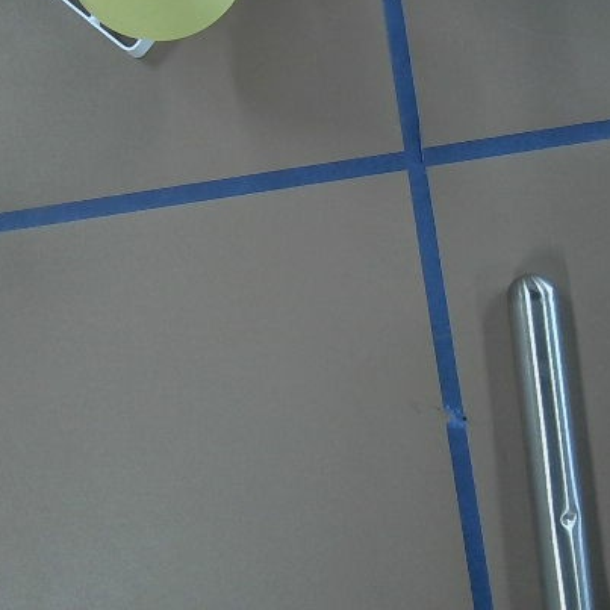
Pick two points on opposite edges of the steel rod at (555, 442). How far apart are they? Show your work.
Physical span ≈ 2.5 cm
Edge pixels: (527, 446), (576, 440)
Span in the image = √((576 - 527)² + (446 - 440)²) = 49 px
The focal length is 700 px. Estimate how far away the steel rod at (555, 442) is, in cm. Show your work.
Depth = focal length · physical span / span in the image = 700 · 2.5 / 49 = 35.7 cm
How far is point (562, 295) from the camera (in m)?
0.362
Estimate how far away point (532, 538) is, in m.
0.363
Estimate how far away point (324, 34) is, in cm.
36.8
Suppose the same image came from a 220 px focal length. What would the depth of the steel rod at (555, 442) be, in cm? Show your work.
Depth = focal length · physical span / span in the image = 220 · 2.5 / 49 = 11.2 cm
